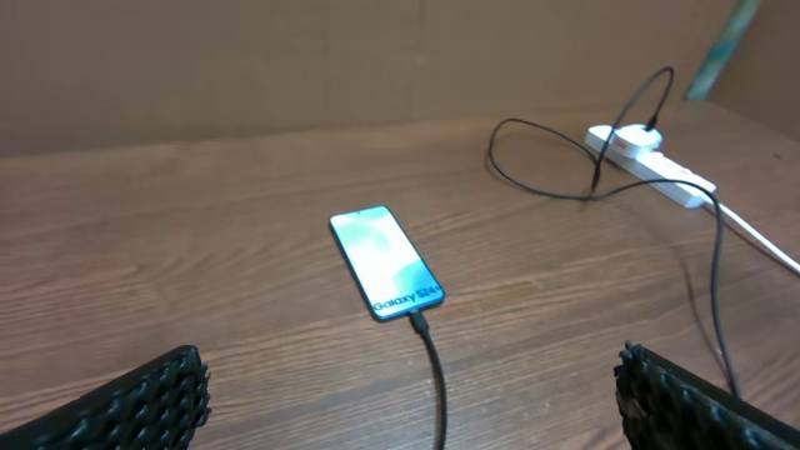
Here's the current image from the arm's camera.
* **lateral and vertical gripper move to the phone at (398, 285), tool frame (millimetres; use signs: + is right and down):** [-3, 160]
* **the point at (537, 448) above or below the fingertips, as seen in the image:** below
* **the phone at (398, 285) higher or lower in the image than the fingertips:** higher
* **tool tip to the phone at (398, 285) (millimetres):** 312
